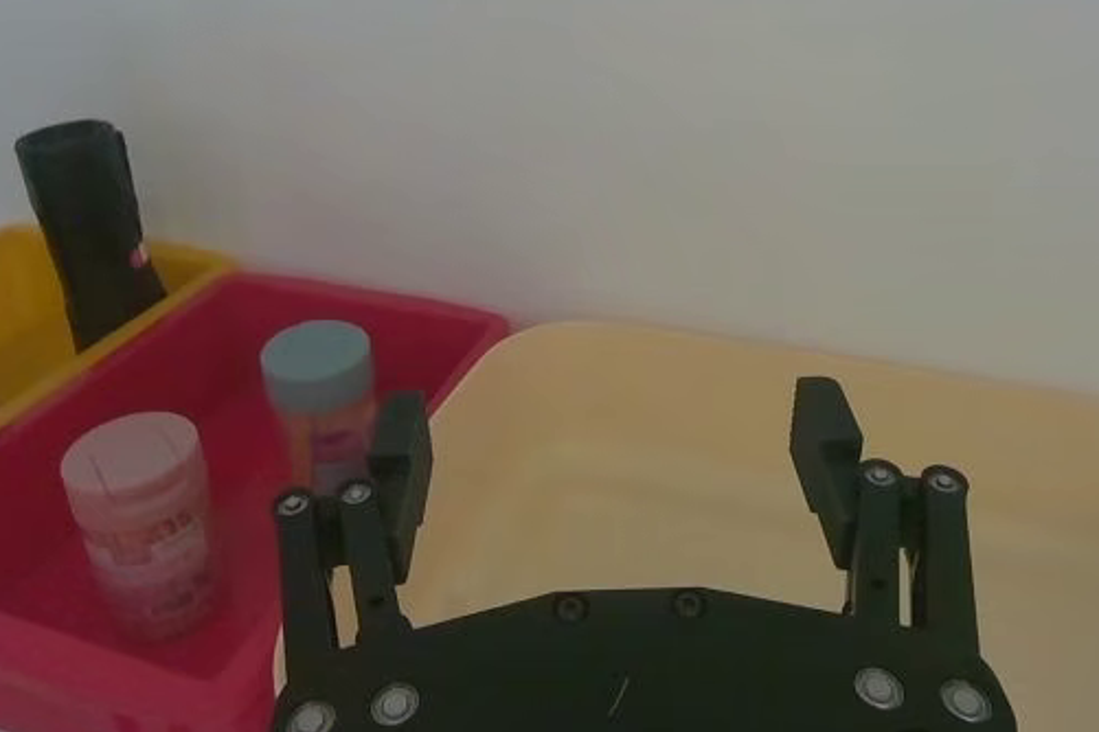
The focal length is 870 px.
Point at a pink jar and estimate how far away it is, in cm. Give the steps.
Position in the image: (137, 470)
Endpoints: (120, 419), (174, 634)
Apparent size = √((174 − 120)² + (634 − 419)²) = 222 px
Real size ≈ 8.9 cm
Depth = focal length × real size / apparent size = 870 × 8.9 / 222 = 34.9 cm
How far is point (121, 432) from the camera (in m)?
0.336
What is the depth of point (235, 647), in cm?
34.5
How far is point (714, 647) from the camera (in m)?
0.110
